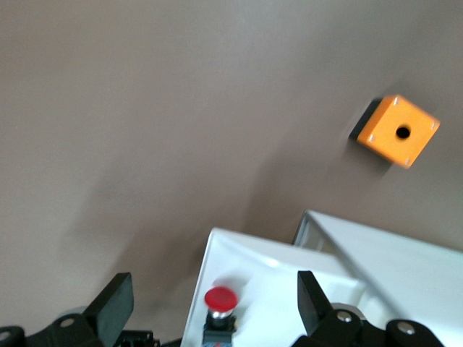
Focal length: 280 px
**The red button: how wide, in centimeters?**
3.7 cm.

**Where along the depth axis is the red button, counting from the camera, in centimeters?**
31.4 cm.

